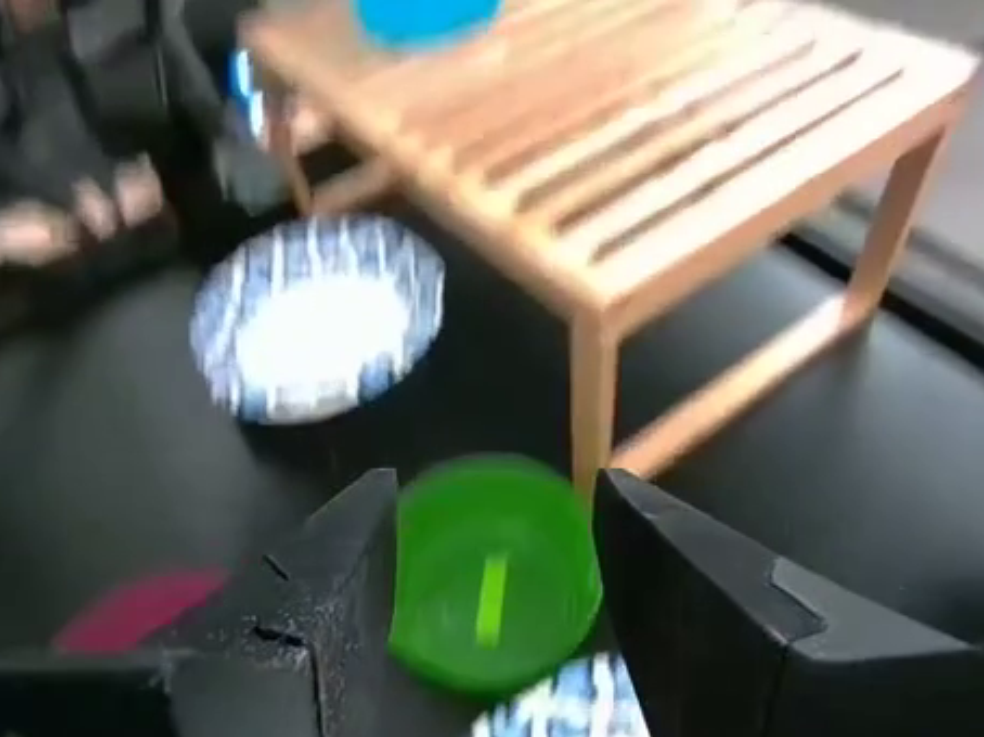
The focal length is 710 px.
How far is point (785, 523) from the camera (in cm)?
38.8
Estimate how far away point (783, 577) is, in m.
0.07
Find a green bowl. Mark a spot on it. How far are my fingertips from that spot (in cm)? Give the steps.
Where the fingertips would meet: at (512, 510), depth ≈ 10.9 cm
Green bowl: at (493, 569), depth ≈ 39.3 cm
Forward = object depth - fingertip depth = 39.3 - 10.9 = 28.4 cm
Right of the fingertips ≈ 1.7 cm
Down from the fingertips ≈ 8.1 cm
Straight-line distance = √(forward² + right² + down²) = √(28.4² + 1.7² + 8.1²) = 29.6 cm
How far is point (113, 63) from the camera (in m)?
0.33
